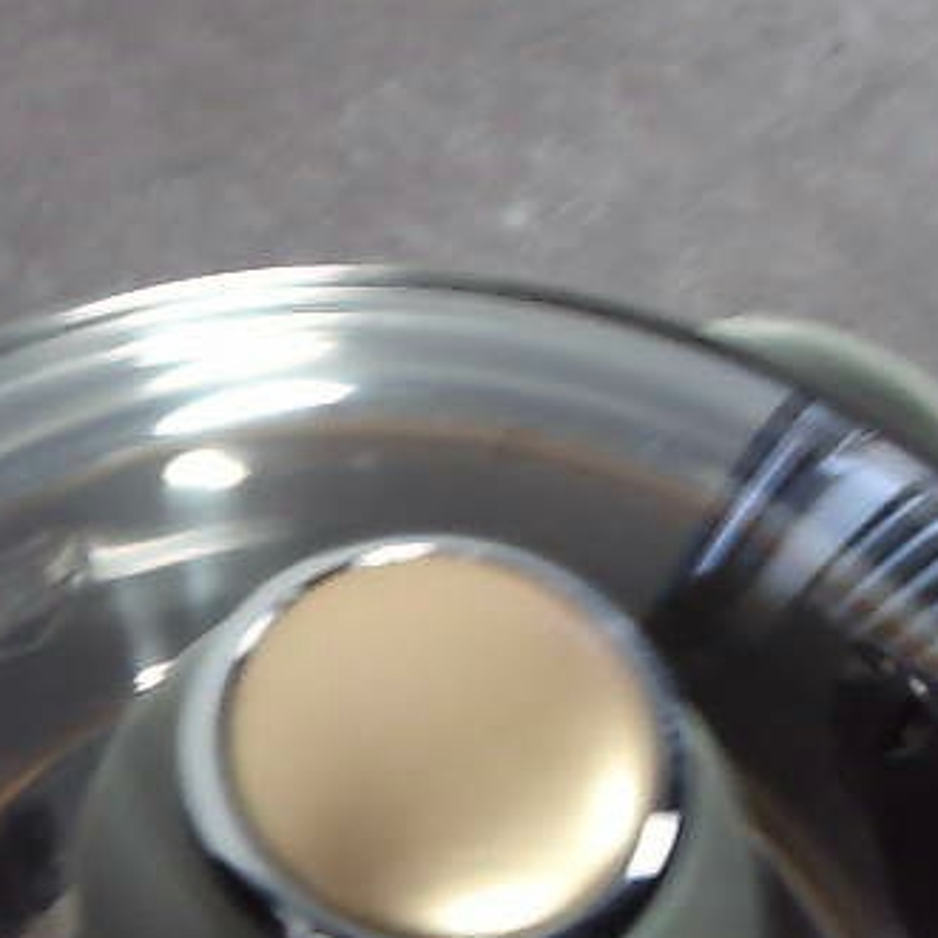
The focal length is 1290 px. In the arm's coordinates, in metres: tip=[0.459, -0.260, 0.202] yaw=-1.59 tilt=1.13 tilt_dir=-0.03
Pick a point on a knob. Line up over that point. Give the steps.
Knob: at (436, 748)
Spot straight below the gripper: (404, 691)
Gap right in the picture ~ 0.002 m
Gap up in the picture ~ -0.011 m
Picture right, in the arm's axes = (cos(yaw), sin(yaw)) = (cos(-1.59), sin(-1.59)) = (-0.019, -1.000)
Picture up, in the arm's axes = (-sin(yaw), cos(yaw)) = (1.000, -0.019)
Move = gap right * picture right + gap up * picture up = 0.002 * (-0.019, -1.000) + (-0.011) * (1.000, -0.019) = (-0.011, -0.002) m
Goal = tip + move = (0.459, -0.260) + (-0.011, -0.002) = (0.448, -0.262) m
Distance to move = sqrt((-0.011)**2 + (-0.002)**2) = 0.011 m
Lined up before moving (within 0.02 m)? 0.011 < 0.02, so yes
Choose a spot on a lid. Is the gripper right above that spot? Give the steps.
Lid: at (186, 416)
Spot straight below the gripper: (404, 691)
Gap right in the picture ~ -0.037 m
Gap up in the picture ~ 0.084 m
Picture right, in the arm's axes = (cos(yaw), sin(yaw)) = (cos(-1.59), sin(-1.59)) = (-0.019, -1.000)
Picture up, in the arm's axes = (-sin(yaw), cos(yaw)) = (1.000, -0.019)
Move = gap right * picture right + gap up * picture up = -0.037 * (-0.019, -1.000) + 0.084 * (1.000, -0.019) = (0.085, 0.035) m
Goal = tip + move = (0.459, -0.260) + (0.085, 0.035) = (0.544, -0.225) m
Distance to move = sqrt(0.085**2 + 0.035**2) = 0.092 m
Lined up (within 0.02 m)? 0.092 >= 0.02, so no
